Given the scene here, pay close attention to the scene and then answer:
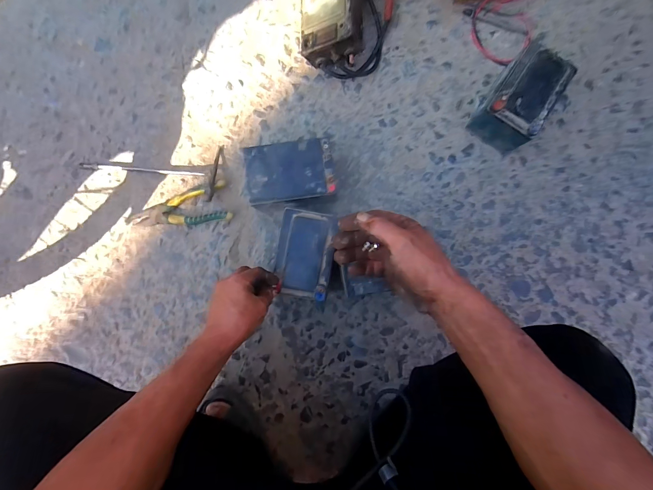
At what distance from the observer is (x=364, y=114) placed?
1.979 feet

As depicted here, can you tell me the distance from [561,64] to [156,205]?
2.570ft

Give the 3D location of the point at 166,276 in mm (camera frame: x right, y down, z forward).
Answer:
(-318, 62, 602)

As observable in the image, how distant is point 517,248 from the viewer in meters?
0.61

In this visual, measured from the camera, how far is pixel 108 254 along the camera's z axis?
606mm

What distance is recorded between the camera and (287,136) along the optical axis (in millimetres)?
608

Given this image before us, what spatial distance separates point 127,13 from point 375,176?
599mm

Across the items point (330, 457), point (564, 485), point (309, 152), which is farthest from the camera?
point (330, 457)

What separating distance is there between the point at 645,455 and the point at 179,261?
66.7 cm

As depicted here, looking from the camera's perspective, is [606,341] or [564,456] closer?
[564,456]

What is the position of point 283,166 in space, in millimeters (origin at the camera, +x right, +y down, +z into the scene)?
(-72, -130, 504)

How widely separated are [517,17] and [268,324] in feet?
2.60

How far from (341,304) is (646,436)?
670 millimetres

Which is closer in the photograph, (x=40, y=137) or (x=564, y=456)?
(x=564, y=456)

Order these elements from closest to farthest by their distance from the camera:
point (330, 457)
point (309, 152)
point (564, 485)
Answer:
point (564, 485)
point (309, 152)
point (330, 457)

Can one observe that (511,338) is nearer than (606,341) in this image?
Yes

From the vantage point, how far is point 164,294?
23.72 inches

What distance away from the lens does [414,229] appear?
1.044 ft

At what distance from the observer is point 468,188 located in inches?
23.90

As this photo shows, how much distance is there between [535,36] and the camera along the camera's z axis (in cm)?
60.8

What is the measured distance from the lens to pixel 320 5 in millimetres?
534

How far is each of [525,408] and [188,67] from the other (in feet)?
2.50

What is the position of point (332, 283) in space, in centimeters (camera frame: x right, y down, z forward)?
(1.2, 7.6, 59.4)
